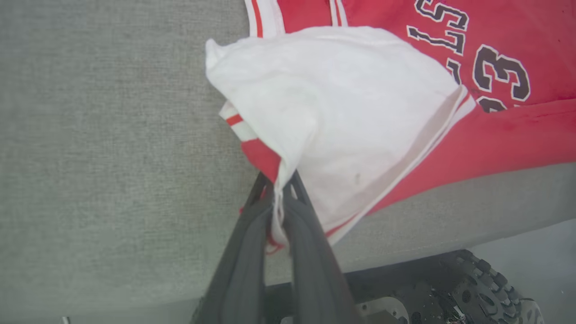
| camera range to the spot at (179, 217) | 145 millimeters |
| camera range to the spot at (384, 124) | 159 millimeters |
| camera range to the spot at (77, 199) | 132 millimeters |
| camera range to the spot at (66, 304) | 133 millimeters |
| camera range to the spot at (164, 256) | 143 millimeters |
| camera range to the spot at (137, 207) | 139 millimeters |
